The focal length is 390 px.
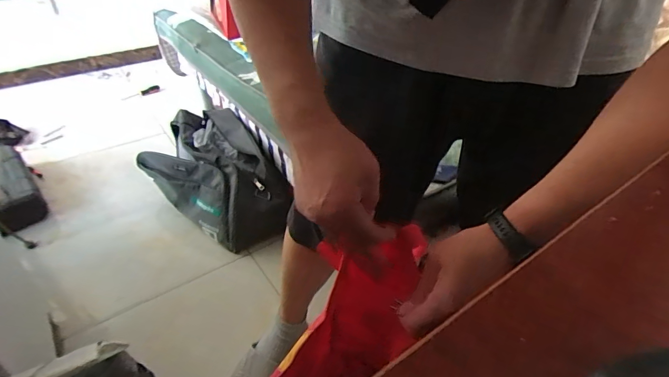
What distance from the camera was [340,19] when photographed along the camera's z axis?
18.66 inches

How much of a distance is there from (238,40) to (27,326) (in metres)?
0.993

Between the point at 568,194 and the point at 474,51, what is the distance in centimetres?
18.9

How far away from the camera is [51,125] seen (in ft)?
5.402

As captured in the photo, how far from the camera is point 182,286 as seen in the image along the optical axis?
1104 mm

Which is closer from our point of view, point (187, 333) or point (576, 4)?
point (576, 4)

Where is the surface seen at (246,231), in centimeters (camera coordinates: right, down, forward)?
(-26.3, 13.0, 117.2)

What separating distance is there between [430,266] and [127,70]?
2.161 m

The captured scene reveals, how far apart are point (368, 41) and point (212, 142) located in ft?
2.835

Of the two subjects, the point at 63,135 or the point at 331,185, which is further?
the point at 63,135

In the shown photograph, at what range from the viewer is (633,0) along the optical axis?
1.292 ft

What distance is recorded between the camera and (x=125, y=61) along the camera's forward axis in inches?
84.22

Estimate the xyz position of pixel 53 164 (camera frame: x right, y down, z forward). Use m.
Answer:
(-1.231, -0.104, 1.712)

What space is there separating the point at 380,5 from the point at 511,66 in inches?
6.26

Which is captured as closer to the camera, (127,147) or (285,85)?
(285,85)

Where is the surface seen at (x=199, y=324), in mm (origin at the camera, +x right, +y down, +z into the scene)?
(-360, 363, 1044)

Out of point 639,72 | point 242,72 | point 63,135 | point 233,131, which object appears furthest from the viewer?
point 63,135

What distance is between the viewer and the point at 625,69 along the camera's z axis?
43.3 centimetres

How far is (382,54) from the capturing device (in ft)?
1.510

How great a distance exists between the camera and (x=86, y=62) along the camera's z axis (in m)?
2.138

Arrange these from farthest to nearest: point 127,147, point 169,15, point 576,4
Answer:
point 127,147, point 169,15, point 576,4

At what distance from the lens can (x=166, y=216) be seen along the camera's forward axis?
4.596 feet

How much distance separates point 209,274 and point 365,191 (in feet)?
2.979
